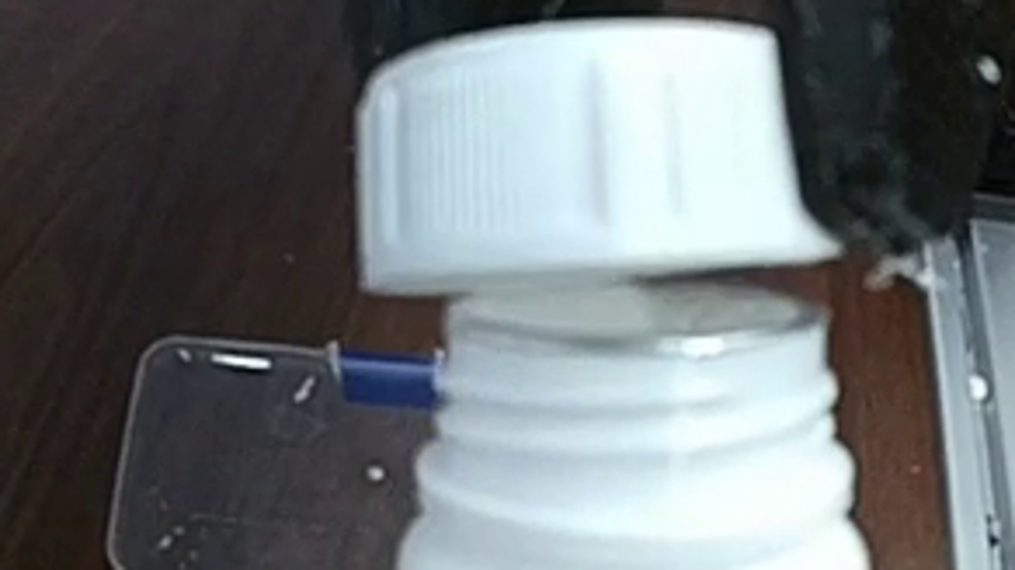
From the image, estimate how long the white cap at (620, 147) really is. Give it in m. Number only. 0.024
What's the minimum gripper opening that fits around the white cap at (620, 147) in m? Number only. 0.013
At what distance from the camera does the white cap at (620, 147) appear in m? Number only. 0.059
